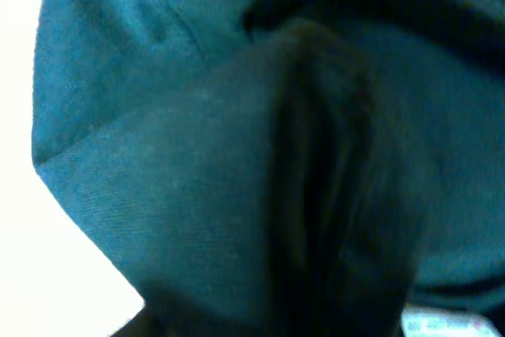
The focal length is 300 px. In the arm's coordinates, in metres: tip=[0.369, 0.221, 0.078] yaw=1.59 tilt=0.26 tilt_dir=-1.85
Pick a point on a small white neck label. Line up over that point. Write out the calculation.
Small white neck label: pixel (473, 323)
Going straight down, the gripper lands at: (278, 181)
Error right in the image ≈ 0.108 m
Error up in the image ≈ -0.067 m
Image right, in the arm's axes = (cos(yaw), sin(yaw)) = (cos(1.59), sin(1.59)) = (-0.019, 1.000)
Image up, in the arm's axes = (-sin(yaw), cos(yaw)) = (-1.000, -0.019)
Move = error right × image right + error up × image up = 0.108 × (-0.019, 1.000) + (-0.067) × (-1.000, -0.019) = (0.065, 0.109) m
Target = tip + move = (0.369, 0.221) + (0.065, 0.109) = (0.434, 0.330) m
Length of the move = √(0.065² + 0.109²) = 0.127 m
Lined up already (within 0.02 m)? 0.127 ≥ 0.02, so no
